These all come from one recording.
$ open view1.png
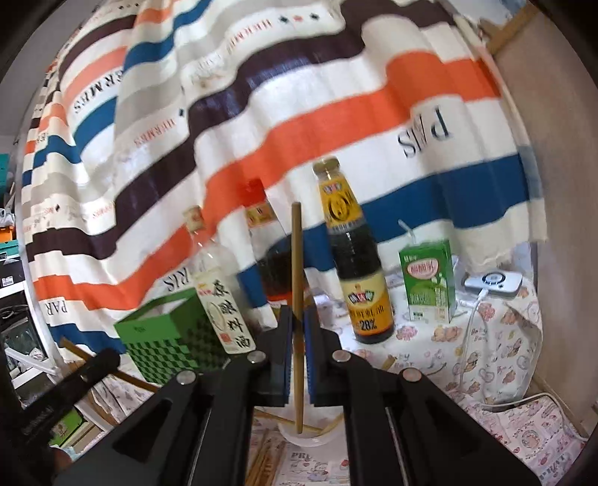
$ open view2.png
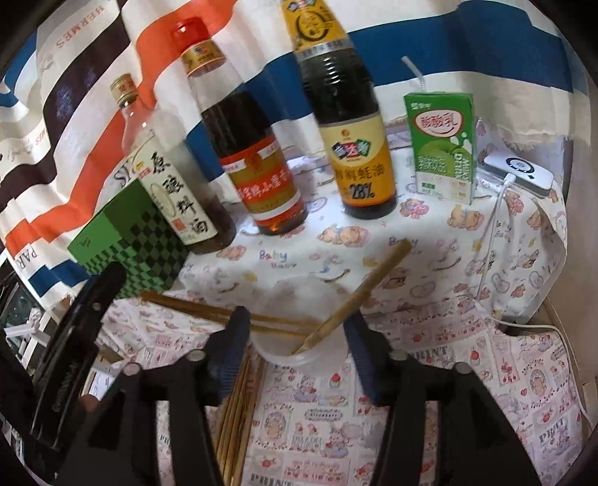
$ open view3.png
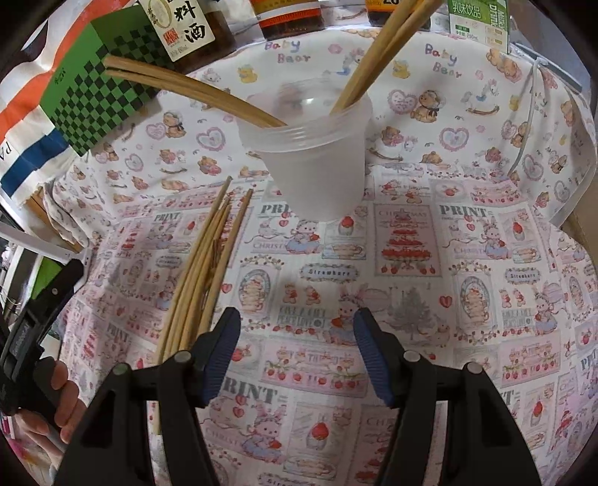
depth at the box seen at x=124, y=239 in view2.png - 7.9 in
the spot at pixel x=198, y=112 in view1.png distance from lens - 11.2 in
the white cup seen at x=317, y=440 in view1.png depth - 7.7 in
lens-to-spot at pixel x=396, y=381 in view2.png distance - 2.6 in
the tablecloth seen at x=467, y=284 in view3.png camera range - 5.4 in
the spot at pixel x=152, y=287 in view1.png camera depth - 15.7 in
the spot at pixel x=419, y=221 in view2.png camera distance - 7.6 in
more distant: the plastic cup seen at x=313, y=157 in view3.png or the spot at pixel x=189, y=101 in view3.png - The spot at pixel x=189, y=101 in view3.png
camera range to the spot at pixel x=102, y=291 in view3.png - 9.3 in
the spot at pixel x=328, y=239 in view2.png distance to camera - 8.6 in
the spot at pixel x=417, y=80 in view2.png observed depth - 6.1 in
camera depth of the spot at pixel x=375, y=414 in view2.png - 7.6 in
